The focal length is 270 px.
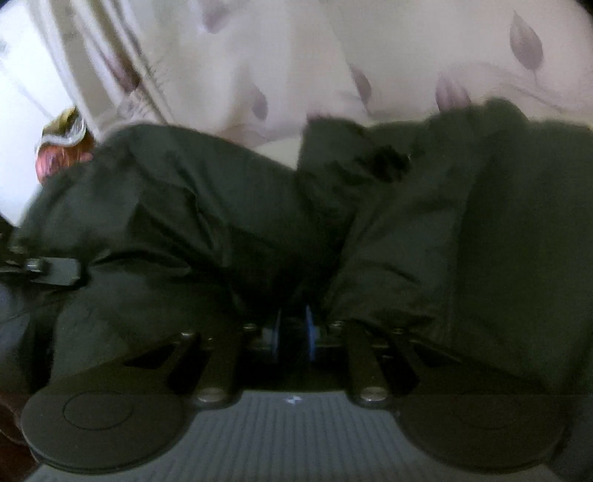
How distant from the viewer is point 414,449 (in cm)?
3.7

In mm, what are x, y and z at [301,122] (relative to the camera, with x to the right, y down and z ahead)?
(20, -232, 493)

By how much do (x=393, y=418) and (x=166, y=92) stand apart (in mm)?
623

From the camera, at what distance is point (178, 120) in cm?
53.0

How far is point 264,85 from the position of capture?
46.7 cm

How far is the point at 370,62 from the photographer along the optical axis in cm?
30.9

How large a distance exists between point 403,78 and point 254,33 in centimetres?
27.4

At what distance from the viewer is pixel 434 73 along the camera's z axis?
0.28 m

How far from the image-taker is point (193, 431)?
43 millimetres

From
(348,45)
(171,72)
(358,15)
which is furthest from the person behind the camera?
(171,72)

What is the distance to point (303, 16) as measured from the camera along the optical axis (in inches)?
12.64

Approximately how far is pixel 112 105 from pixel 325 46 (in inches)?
29.99

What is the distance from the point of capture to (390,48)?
0.921 ft

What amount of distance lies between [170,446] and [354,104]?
0.47 meters

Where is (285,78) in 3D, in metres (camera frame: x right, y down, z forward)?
(-0.009, -0.298, 0.433)

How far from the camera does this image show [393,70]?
0.30m

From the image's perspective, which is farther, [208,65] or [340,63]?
[208,65]

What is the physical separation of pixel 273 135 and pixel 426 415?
1.897 feet

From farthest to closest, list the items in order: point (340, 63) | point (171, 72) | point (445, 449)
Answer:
point (171, 72) → point (340, 63) → point (445, 449)

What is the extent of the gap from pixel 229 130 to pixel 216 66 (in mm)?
153

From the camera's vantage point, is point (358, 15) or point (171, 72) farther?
point (171, 72)

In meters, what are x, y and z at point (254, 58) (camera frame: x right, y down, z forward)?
(-0.069, -0.344, 0.424)

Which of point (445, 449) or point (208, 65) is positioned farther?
point (208, 65)
